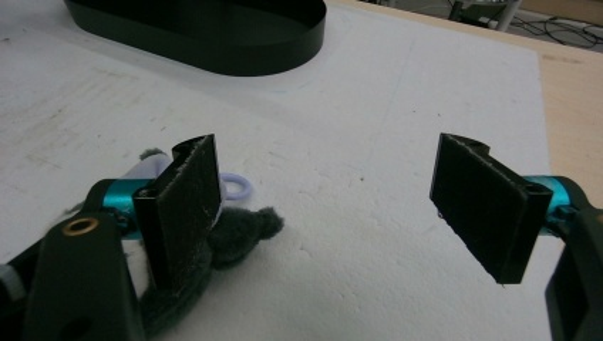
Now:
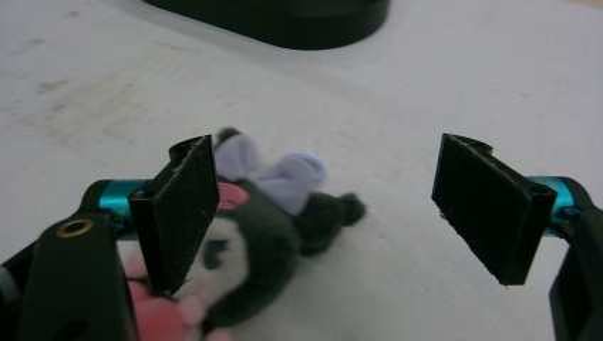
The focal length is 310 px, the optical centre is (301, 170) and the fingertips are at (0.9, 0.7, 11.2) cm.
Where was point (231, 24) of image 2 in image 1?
[172, 53]
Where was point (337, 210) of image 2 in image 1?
[253, 224]
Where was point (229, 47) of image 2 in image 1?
[168, 74]
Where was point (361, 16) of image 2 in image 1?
[297, 44]
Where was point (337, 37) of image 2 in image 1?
[272, 64]
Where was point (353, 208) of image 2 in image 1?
[269, 221]
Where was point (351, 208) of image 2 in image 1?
[267, 221]
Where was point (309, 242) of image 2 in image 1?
[220, 255]
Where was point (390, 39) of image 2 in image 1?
[321, 66]
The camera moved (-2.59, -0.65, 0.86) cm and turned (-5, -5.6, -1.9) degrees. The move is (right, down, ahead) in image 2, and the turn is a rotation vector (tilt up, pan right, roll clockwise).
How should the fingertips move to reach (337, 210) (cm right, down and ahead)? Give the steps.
Match in image 1: (253, 224)
Lens distortion: small
With the camera's turn undone = (253, 224) rotated by (5, 5.6, 1.9) degrees = (283, 195)
Parallax in x = 283 - 337 = -54 px
Pixels from centre = 283 - 301 = -18 px
Depth = (focal length * move right - pixels from centre * move ahead) / parallax = (310 * (-2.59) - (-18) * 0.86) / (-54) = (-802.9 - (-15.48)) / (-54) = -787.42 / (-54) = 14.6 cm
Right of the camera = (x - centre x) * depth / focal length = (337 - 301) * 14.6 / 310 = 1.7 cm
Down from the camera = (y - centre y) * depth / focal length = (210 - 170) * 14.6 / 310 = 1.9 cm
From the fingertips = (right, down, depth) - fingertips = (1.7, 1.9, 14.6) - (0.9, 0.7, 11.2) = (0.8, 1.2, 3.4) cm
Between the fingers? no
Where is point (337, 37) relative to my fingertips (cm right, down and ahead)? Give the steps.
Match in image 1: (272, 64)
Lens distortion: small
With the camera's turn undone = (272, 64) rotated by (5, 5.6, 1.9) degrees = (306, 33)
Parallax in x = 306 - 337 = -31 px
Pixels from centre = 306 - 301 = 5 px
Depth = (focal length * move right - pixels from centre * move ahead) / parallax = (310 * (-2.59) - 5 * 0.86) / (-31) = (-802.9 - 4.3) / (-31) = -807.2 / (-31) = 26.0 cm
Right of the camera = (x - centre x) * depth / focal length = (337 - 301) * 26.0 / 310 = 3.0 cm
Down from the camera = (y - centre y) * depth / focal length = (37 - 170) * 26.0 / 310 = -11.2 cm
From the fingertips = (right, down, depth) - fingertips = (3.0, -11.2, 26.0) - (0.9, 0.7, 11.2) = (2.1, -11.9, 14.8) cm
Between the fingers? no
